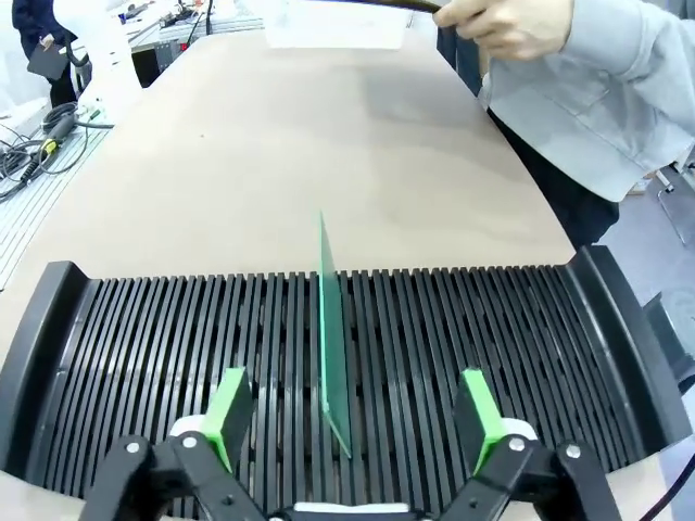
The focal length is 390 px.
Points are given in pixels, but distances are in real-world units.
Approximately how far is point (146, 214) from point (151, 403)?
0.228 meters

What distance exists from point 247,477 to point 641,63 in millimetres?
454

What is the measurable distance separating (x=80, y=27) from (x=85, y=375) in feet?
2.826

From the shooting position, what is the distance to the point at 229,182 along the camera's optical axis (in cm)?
40.3

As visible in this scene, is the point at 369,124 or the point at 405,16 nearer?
the point at 369,124

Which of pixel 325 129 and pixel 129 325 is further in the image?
pixel 325 129

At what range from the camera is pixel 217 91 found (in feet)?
1.921

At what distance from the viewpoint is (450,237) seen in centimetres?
34.9

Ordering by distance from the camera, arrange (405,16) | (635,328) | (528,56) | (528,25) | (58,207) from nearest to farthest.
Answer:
(635,328) < (528,25) < (528,56) < (58,207) < (405,16)

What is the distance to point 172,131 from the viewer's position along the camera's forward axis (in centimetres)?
49.3

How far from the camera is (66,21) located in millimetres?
572

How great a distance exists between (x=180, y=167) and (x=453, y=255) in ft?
1.071

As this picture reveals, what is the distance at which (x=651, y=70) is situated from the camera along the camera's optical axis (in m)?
0.248

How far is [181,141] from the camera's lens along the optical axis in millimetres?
471

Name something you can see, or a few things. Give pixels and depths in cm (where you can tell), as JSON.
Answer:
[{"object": "PCB", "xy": [331, 327]}, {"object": "rack", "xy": [164, 347], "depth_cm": 24.4}]

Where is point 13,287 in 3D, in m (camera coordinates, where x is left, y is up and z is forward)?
(0.351, -0.015, 0.301)

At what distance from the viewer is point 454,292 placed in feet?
0.923

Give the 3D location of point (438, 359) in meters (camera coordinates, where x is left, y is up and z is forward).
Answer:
(-0.059, -0.056, 0.244)
